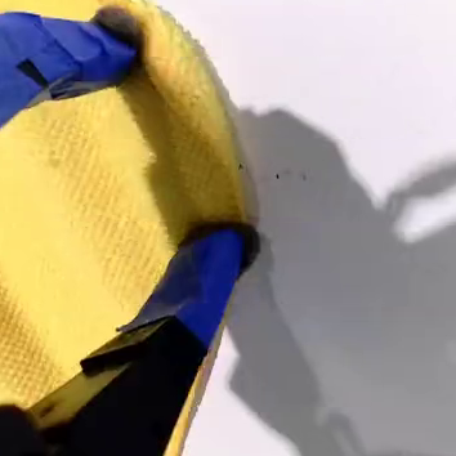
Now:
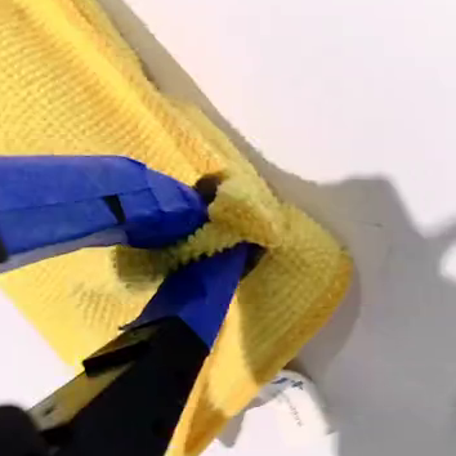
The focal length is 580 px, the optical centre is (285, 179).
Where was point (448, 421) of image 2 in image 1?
out of view
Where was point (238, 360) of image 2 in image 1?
out of view
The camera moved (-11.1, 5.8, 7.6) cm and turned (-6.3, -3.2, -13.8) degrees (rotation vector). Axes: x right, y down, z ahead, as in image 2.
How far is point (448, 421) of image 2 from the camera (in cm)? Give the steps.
In image 1: out of view, so can't triangulate
Depth ≈ 14.7 cm
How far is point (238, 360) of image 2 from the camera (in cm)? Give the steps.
In image 1: out of view, so can't triangulate
Depth ≈ 14.3 cm
